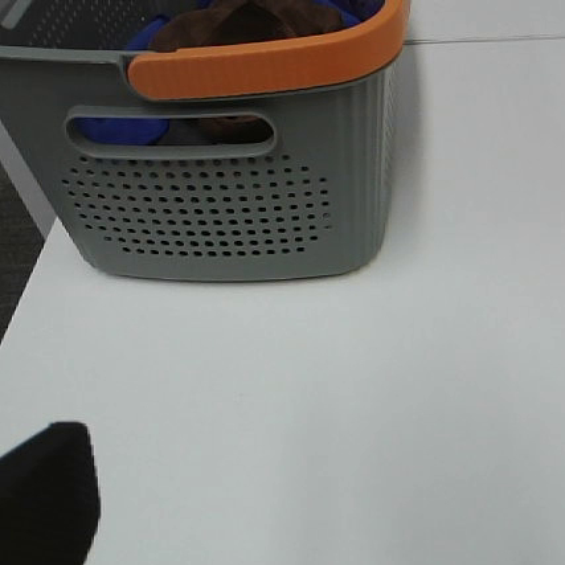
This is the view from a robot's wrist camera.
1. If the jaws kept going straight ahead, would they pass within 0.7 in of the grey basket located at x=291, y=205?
no
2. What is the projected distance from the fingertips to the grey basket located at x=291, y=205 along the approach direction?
32 cm
